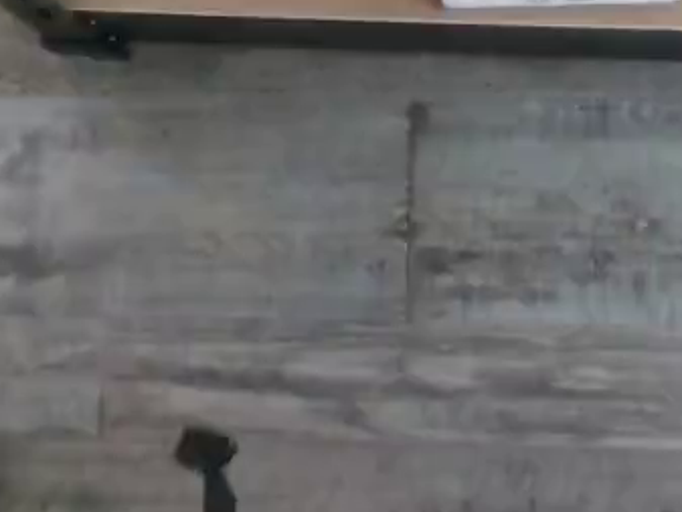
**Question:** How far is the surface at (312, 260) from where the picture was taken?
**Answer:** From the lens, the surface at (312, 260) is about 0.724 meters away.

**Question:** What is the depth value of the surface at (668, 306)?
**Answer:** The camera depth at the surface at (668, 306) is 0.695 meters.

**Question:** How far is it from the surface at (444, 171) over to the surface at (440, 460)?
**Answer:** Taking depth into account, the surface at (444, 171) and the surface at (440, 460) are 0.169 meters apart.

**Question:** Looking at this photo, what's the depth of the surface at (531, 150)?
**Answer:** The estimated depth of the surface at (531, 150) from the camera is 0.712 meters.

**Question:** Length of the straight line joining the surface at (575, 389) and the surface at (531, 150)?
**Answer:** The distance of the surface at (575, 389) from the surface at (531, 150) is about 0.142 meters.

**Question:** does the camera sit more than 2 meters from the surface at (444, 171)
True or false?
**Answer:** False

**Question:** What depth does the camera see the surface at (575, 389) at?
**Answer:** The camera depth at the surface at (575, 389) is 0.699 meters.

